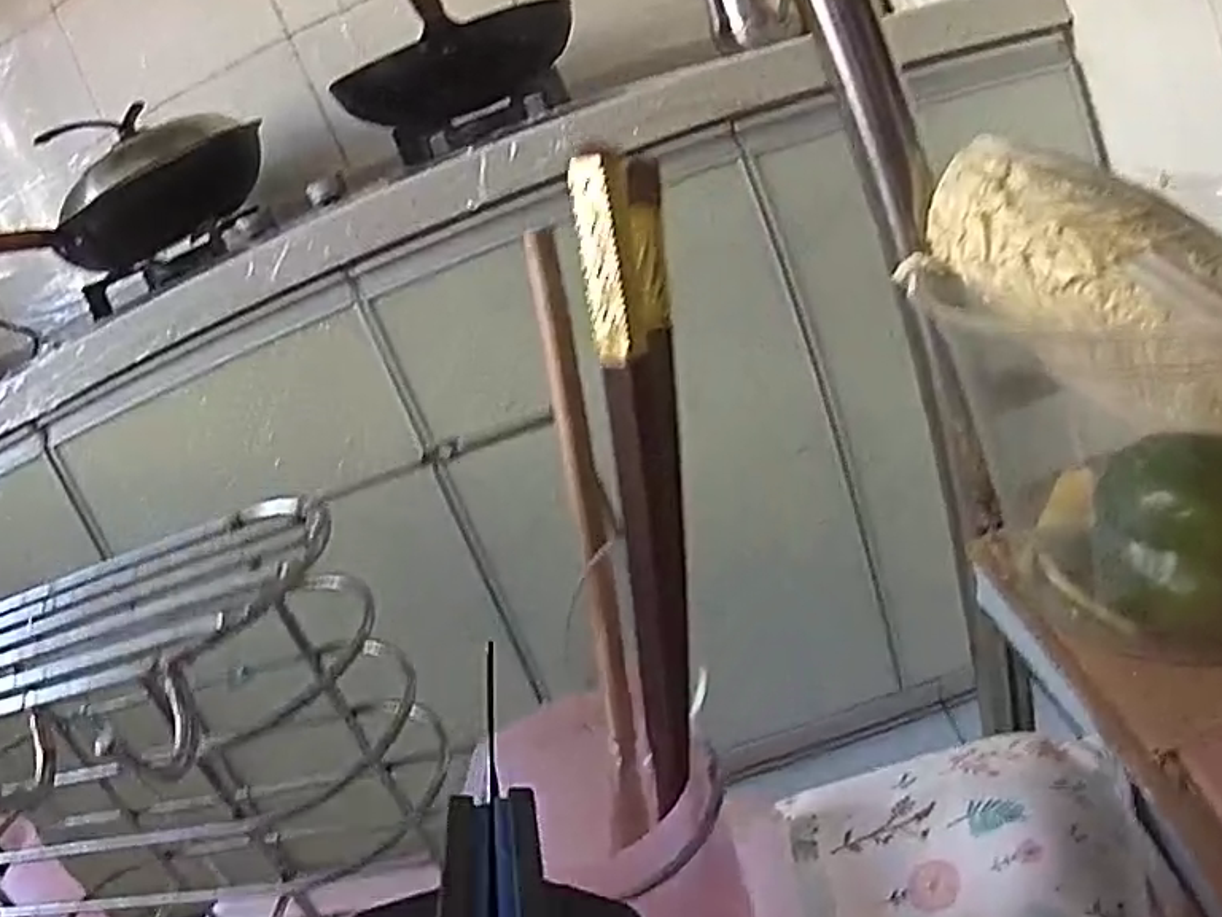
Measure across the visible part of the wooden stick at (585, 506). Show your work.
Actual size ~ 13.3 cm
Endpoints: (543, 230), (636, 836)
Size in pixels = sqrt((636 - 543)**2 + (836 - 230)**2) = 613 px
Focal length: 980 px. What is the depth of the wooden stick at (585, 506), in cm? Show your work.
Depth = focal length * actual size / size in pixels = 980 * 13.3 / 613 = 21.3 cm
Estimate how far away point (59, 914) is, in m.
0.279
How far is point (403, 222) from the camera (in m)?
0.877
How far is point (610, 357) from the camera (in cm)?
16.4
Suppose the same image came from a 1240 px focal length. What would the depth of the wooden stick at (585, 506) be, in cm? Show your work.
Depth = focal length * actual size / size in pixels = 1240 * 13.3 / 613 = 26.9 cm
